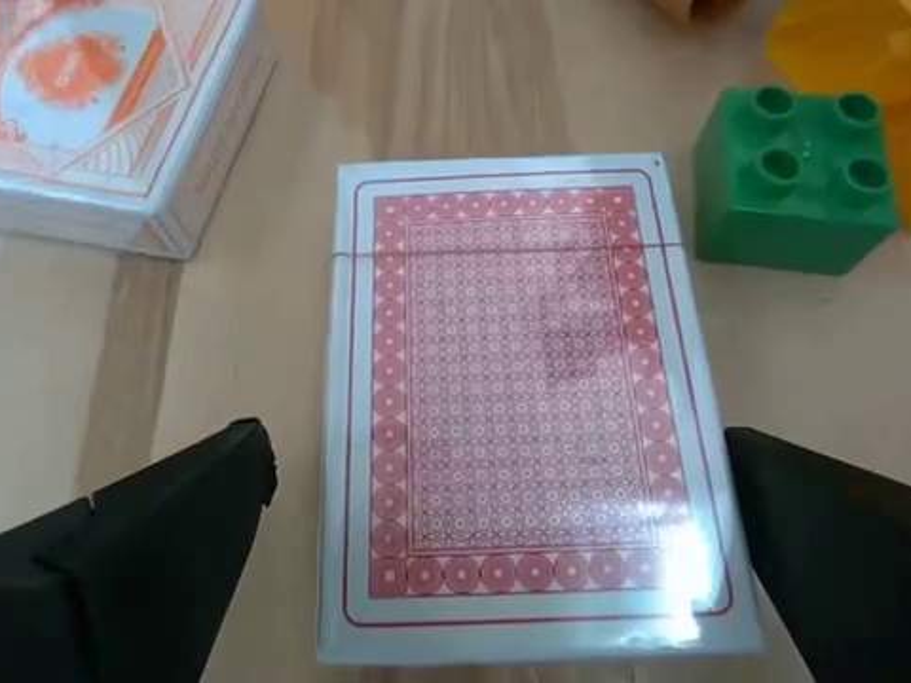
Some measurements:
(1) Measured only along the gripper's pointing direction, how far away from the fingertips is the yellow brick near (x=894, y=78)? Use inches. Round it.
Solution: 2 in
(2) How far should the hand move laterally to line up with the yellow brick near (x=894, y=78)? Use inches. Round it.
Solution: right by 3 in
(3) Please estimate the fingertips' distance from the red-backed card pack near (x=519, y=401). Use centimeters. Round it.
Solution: 1 cm
